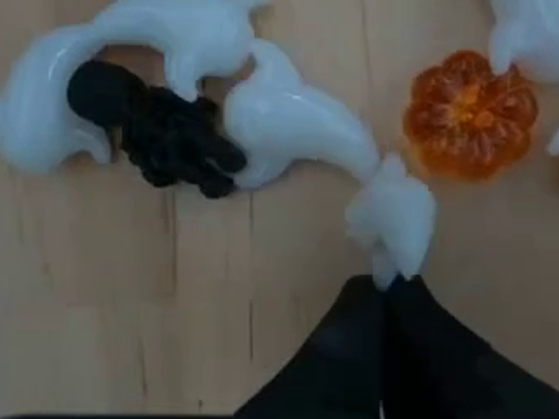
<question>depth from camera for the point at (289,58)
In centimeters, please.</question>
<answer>10.3 cm</answer>
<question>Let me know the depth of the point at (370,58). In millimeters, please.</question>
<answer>101 mm</answer>
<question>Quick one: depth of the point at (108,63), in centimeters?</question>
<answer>10.0 cm</answer>
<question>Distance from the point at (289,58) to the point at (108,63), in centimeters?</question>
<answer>3.1 cm</answer>
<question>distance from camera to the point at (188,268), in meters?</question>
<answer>0.107 m</answer>
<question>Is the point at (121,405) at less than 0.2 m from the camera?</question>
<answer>Yep</answer>
